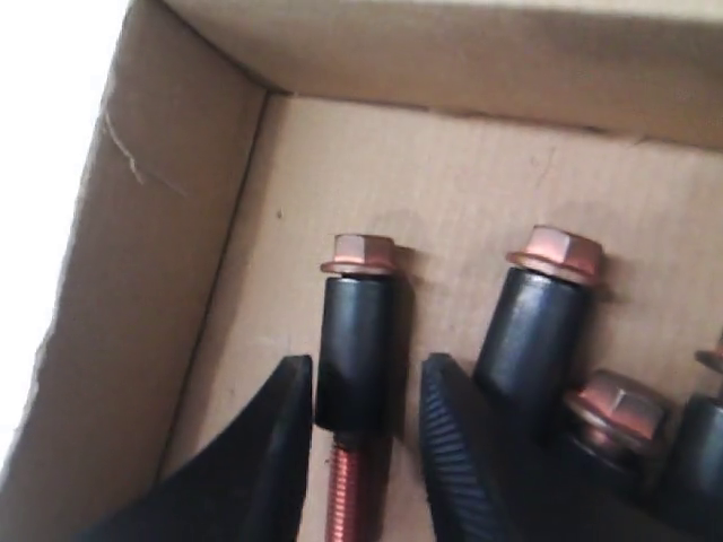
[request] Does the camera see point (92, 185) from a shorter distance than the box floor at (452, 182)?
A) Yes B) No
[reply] A) Yes
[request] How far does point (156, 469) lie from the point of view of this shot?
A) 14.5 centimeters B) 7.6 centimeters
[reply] A) 14.5 centimeters
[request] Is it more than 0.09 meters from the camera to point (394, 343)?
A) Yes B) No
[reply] A) Yes
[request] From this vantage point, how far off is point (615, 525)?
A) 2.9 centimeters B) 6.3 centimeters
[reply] B) 6.3 centimeters
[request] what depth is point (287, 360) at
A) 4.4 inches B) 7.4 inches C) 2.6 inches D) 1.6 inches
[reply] A) 4.4 inches
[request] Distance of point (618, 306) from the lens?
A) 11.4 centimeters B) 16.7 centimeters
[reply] A) 11.4 centimeters
